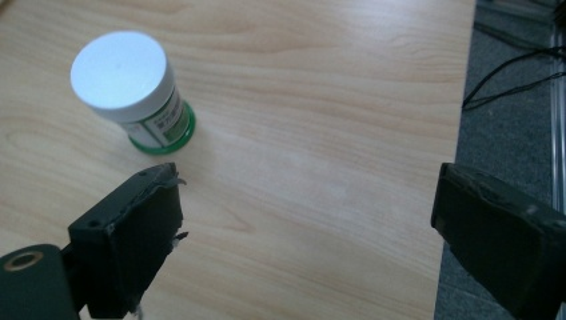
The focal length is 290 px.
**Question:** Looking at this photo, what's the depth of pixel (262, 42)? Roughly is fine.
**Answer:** 0.20 m from the camera.

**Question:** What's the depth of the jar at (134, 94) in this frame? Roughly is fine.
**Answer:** Its depth is about 0.12 m.

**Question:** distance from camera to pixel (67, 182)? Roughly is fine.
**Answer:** 0.16 m, roughly.

